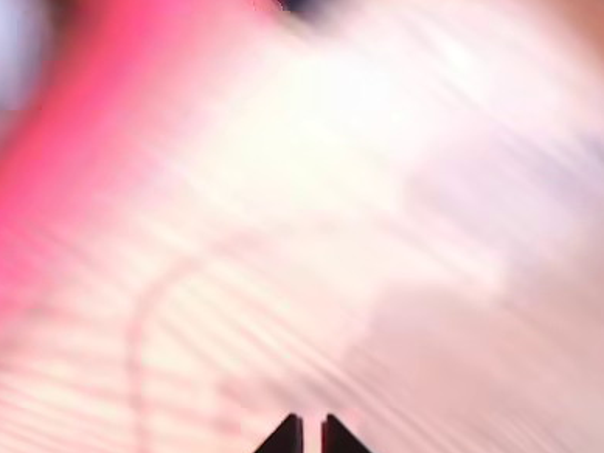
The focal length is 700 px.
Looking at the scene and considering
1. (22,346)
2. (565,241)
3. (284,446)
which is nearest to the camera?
(284,446)

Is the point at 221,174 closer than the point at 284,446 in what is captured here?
No

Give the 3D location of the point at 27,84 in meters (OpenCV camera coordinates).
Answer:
(-0.091, -0.047, 0.238)

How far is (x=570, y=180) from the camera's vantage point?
0.267 meters

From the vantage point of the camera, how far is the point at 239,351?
0.244 metres

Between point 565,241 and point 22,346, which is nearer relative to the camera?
point 22,346

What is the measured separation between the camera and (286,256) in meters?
0.250

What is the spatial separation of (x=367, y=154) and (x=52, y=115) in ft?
0.358

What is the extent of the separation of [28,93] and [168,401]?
0.113 meters

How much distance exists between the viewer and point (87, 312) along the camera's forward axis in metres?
0.240

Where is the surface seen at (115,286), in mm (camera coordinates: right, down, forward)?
(-64, 21, 242)

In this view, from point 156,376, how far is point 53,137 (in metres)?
0.088

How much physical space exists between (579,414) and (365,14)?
16.7 centimetres

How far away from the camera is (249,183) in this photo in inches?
9.92

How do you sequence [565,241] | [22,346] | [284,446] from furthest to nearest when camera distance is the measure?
[565,241] → [22,346] → [284,446]

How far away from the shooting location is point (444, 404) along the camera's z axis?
0.251m

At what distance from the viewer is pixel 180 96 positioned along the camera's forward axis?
253 millimetres

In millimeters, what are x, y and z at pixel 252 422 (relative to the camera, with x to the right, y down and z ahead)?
(-17, 69, 242)

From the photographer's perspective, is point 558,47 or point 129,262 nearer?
point 129,262

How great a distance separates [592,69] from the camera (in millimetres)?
274

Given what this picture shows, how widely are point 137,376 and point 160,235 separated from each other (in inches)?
1.95

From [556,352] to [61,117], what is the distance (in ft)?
0.636

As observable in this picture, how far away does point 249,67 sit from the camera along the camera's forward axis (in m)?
0.257
